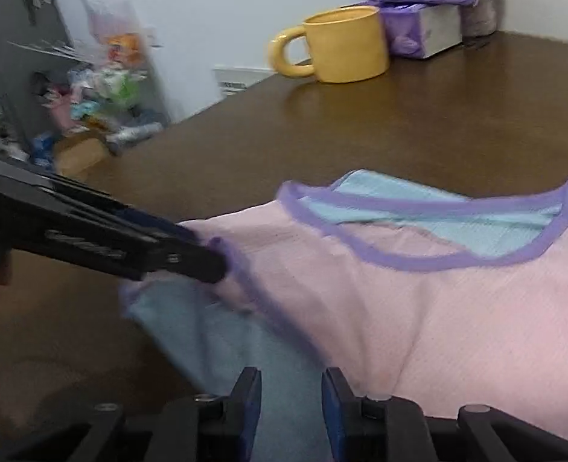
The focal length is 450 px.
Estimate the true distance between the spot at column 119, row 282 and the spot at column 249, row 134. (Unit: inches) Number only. 8.6
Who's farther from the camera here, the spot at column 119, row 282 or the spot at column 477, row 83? spot at column 477, row 83
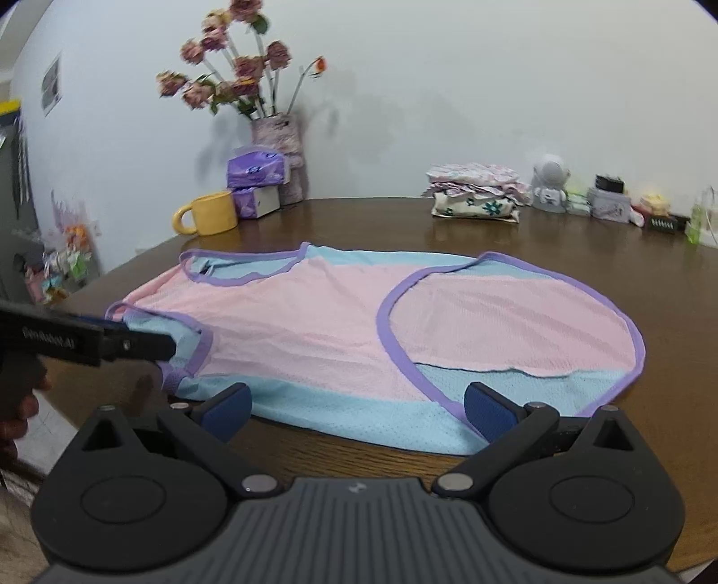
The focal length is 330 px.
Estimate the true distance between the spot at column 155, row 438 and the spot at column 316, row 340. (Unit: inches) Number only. 8.1
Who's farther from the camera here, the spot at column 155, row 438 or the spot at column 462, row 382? spot at column 462, row 382
